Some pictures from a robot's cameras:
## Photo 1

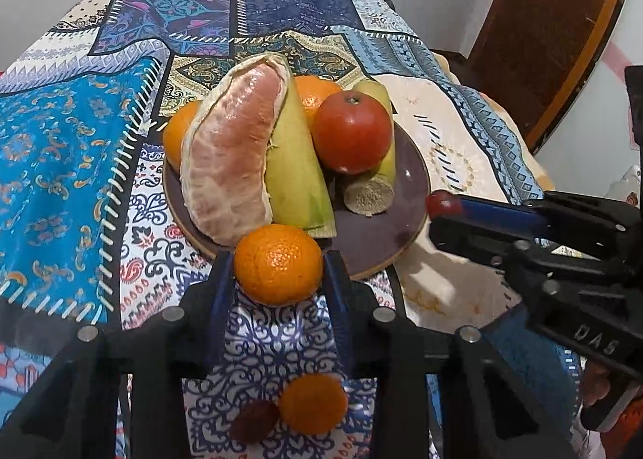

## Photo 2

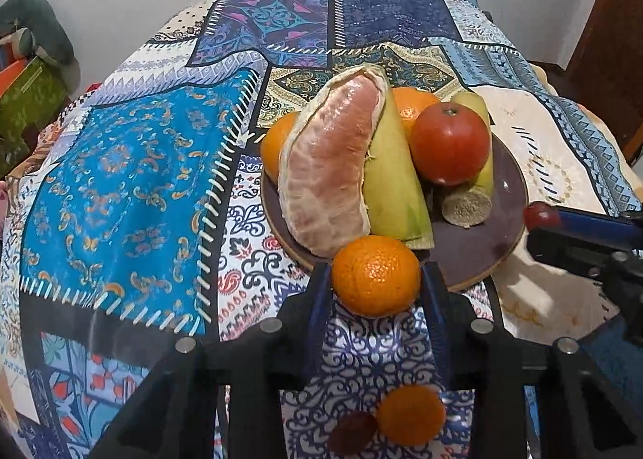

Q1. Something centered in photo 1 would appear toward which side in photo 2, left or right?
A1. Right.

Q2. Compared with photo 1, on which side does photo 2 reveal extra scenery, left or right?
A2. Left.

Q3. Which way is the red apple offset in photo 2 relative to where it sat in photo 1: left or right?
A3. Right.

